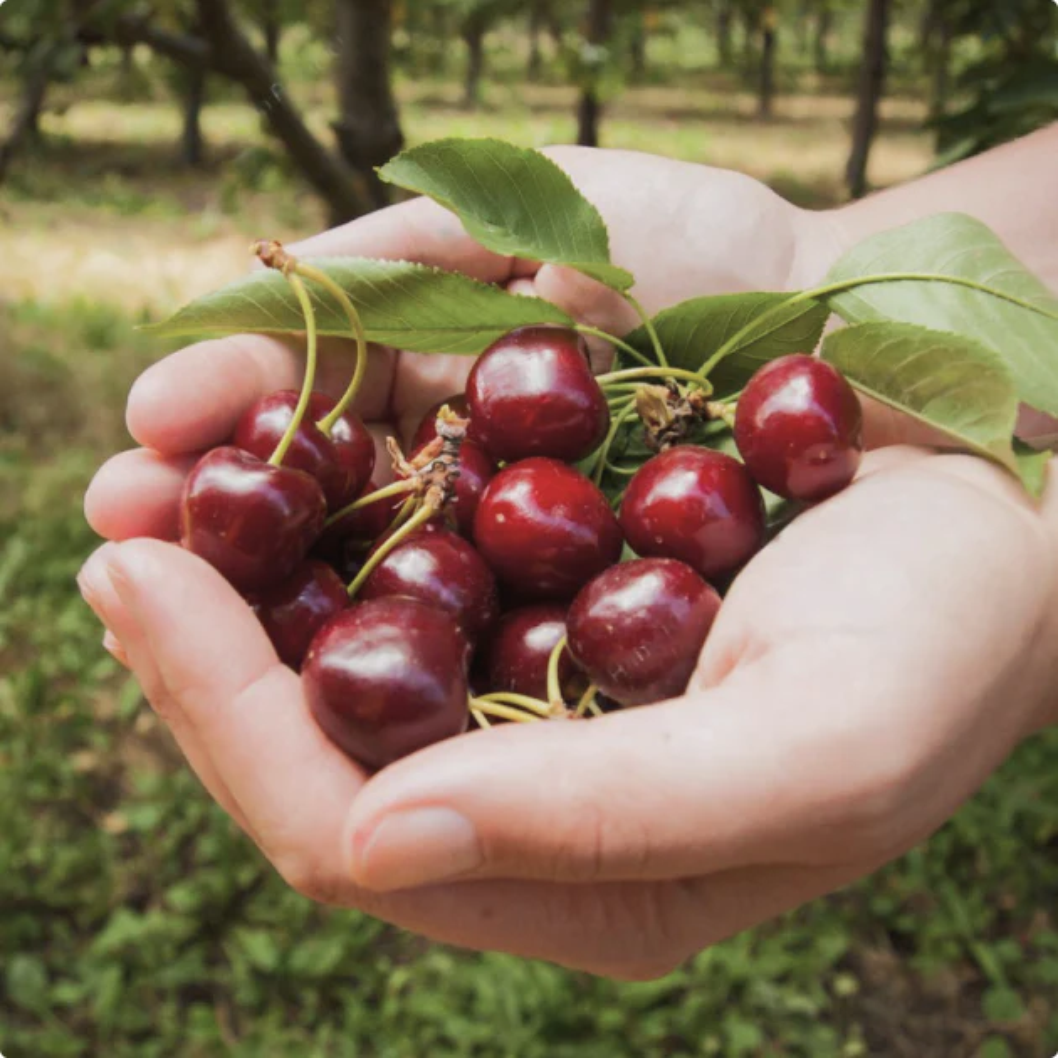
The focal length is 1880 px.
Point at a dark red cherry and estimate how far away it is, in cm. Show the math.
Location: (388, 679)
Edge pixels: (319, 724), (460, 632)
Size in the image = √((460 − 319)² + (724 − 632)²) = 168 px
Real size ≈ 2.4 cm
Depth = focal length × real size ÷ size in the image = 1880 × 2.4 ÷ 168 = 26.9 cm
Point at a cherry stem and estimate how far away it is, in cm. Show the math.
Location: (309, 370)
Edge pixels: (281, 466), (304, 284)
Size in the image = √((304 − 281)² + (466 − 284)²) = 183 px
Real size ≈ 3.0 cm
Depth = focal length × real size ÷ size in the image = 1880 × 3.0 ÷ 183 = 30.8 cm
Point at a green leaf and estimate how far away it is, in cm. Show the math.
Location: (380, 304)
Edge pixels: (148, 328), (571, 321)
Size in the image = √((571 − 148)² + (328 − 321)²) = 423 px
Real size ≈ 7.4 cm
Depth = focal length × real size ÷ size in the image = 1880 × 7.4 ÷ 423 = 32.9 cm
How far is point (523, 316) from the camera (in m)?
0.333
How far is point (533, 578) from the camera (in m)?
0.306
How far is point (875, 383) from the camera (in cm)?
30.9
